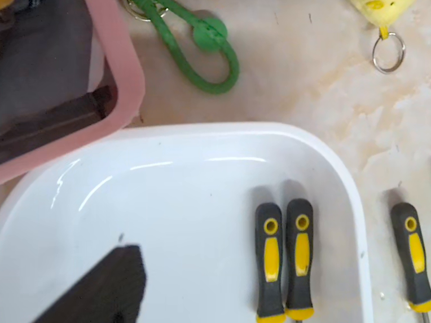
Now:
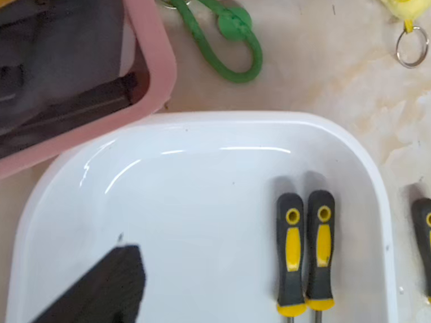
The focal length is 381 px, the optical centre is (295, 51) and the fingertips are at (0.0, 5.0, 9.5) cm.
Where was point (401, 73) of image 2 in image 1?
[378, 79]
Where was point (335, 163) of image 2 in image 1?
[312, 171]
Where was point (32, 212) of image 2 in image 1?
out of view
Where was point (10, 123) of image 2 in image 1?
out of view
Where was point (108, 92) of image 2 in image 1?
[78, 107]
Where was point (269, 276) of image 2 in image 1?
[248, 287]
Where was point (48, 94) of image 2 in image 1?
[14, 112]
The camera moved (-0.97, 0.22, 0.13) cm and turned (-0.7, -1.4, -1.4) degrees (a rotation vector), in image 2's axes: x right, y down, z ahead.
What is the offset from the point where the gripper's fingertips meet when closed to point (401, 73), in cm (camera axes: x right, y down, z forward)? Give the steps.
Same point in image 1: (378, 79)
Lens distortion: small
Without the rotation = (378, 79) rotated by (0.7, 1.4, 1.4) degrees = (387, 77)
Disparity in x = 387 − 401 = -14 px
Pixels from centre = 387 − 295 = 92 px
Depth = (focal length × move right − pixels from centre × move ahead) / disparity = (381 × (-0.97) − 92 × 0.13) / (-14) = (-369.57 − 11.96) / (-14) = -381.53 / (-14) = 27.3 cm
Right of the camera = (x − centre x) × depth / focal length = (401 − 295) × 27.3 / 381 = 7.6 cm
Down from the camera = (y − centre y) × depth / focal length = (73 − 51) × 27.3 / 381 = 1.6 cm
From the fingertips = (right, down, depth) − fingertips = (7.6, 1.6, 27.3) − (0.0, 5.0, 9.5) = (7.6, -3.4, 17.8) cm
Would the fingertips close on that exact spot? no
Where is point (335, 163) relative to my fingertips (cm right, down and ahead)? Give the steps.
Same point in image 1: (312, 171)
Lens distortion: small
Without the rotation = (312, 171) rotated by (0.7, 1.4, 1.4) degrees = (318, 167)
Disparity in x = 318 − 335 = -17 px
Pixels from centre = 318 − 295 = 23 px
Depth = (focal length × move right − pixels from centre × move ahead) / disparity = (381 × (-0.97) − 23 × 0.13) / (-17) = (-369.57 − 2.99) / (-17) = -372.56 / (-17) = 21.9 cm
Right of the camera ≈ 2.3 cm
Down from the camera ≈ 6.0 cm
From the fingertips = (right, down, depth) − fingertips = (2.3, 6.0, 21.9) − (0.0, 5.0, 9.5) = (2.3, 1.0, 12.4) cm
Would the fingertips close on that exact spot? no
